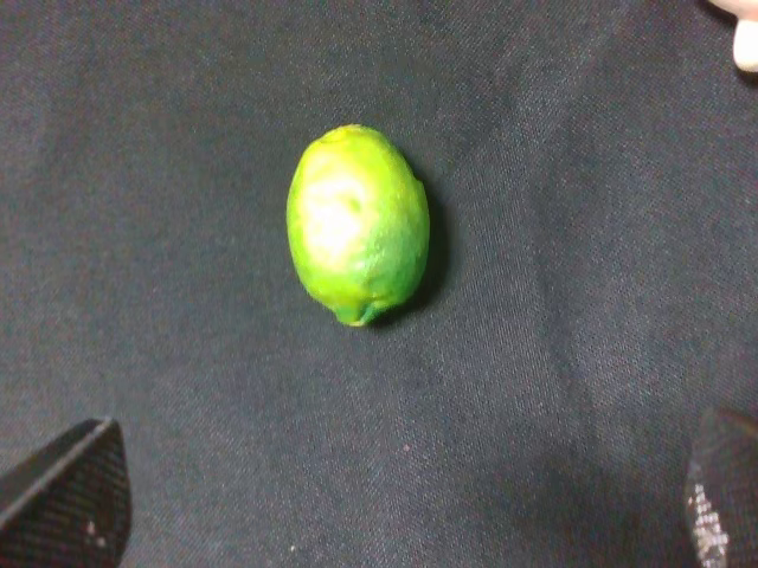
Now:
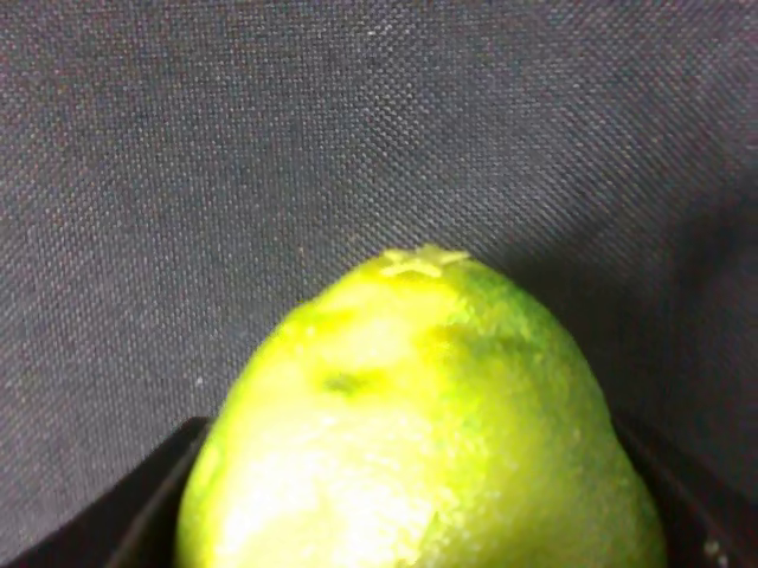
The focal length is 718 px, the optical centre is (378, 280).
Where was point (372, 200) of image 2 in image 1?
hidden
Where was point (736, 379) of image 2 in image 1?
[555, 227]
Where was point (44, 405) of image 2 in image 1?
[171, 298]
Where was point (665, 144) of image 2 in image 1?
[486, 107]
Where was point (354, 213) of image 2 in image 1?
hidden
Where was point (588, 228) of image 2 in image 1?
[455, 156]
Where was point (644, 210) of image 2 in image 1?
[483, 142]
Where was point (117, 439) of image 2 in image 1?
[212, 312]
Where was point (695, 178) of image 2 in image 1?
[506, 121]
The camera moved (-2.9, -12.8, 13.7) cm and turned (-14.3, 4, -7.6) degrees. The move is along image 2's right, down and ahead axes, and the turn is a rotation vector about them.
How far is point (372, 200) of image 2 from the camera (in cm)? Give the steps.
Match in image 1: hidden, so can't triangulate
Estimated depth ≈ 19.1 cm
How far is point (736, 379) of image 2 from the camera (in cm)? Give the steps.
Match in image 1: (555, 227)
Lens distortion: small
With the camera's turn undone = (555, 227) rotated by (14.3, -4, 7.6) degrees = (527, 64)
Disparity in y = 64 − 379 = -315 px
Pixels from centre = 64 − 280 = -216 px
Depth = (focal length × move down − pixels from centre × move ahead) ÷ disparity = (718 × (-12.8) − (-216) × 13.7) ÷ (-315) = (-9190.4 − (-2959.2)) ÷ (-315) = -6231.2 ÷ (-315) = 19.8 cm
